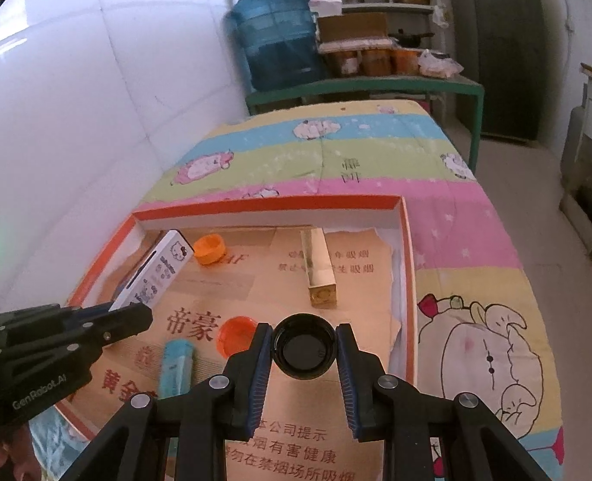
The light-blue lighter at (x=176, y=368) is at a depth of 6 in.
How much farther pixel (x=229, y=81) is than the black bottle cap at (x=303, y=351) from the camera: 24 in.
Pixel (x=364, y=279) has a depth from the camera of 7 in.
